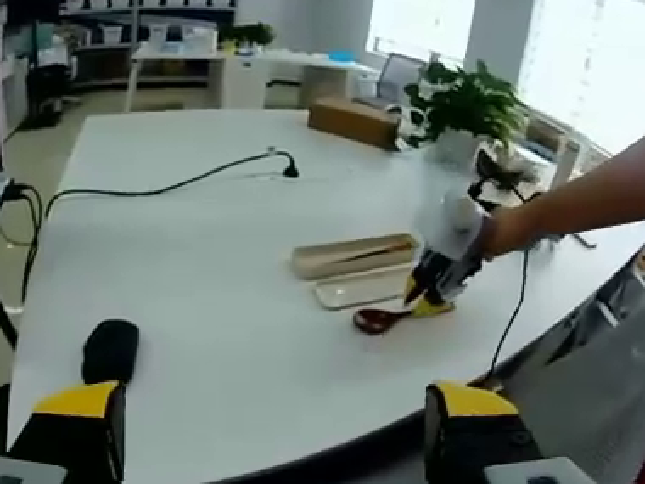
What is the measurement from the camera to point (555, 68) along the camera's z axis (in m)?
2.180

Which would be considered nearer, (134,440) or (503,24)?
(134,440)

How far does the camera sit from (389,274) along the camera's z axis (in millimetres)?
590

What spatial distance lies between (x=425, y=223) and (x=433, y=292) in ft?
0.367

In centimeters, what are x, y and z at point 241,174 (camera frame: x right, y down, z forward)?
(-18.6, -15.7, 81.1)

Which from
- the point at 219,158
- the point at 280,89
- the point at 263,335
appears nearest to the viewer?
the point at 263,335

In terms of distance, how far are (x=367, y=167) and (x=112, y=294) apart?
2.439 ft

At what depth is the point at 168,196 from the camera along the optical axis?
2.217 ft

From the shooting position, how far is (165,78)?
14.834 ft

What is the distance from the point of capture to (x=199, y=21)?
463.7 centimetres

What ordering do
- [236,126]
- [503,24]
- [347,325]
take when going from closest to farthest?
[347,325]
[236,126]
[503,24]

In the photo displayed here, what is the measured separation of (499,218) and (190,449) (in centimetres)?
42.3

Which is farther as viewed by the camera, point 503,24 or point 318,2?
point 318,2

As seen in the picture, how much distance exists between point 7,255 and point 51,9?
3321 millimetres

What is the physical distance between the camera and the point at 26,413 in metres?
0.257

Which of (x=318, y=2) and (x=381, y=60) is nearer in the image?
(x=381, y=60)

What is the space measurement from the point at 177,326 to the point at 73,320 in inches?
5.70

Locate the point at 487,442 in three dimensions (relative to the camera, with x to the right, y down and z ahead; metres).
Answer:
(0.044, 0.053, 0.077)

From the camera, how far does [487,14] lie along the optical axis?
2.561 metres

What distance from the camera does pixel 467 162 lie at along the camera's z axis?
3.801 feet

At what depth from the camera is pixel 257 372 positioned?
1.287 ft

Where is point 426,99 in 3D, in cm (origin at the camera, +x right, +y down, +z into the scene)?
(36.4, -47.9, 112.6)

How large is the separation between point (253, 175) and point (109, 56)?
17.865 ft
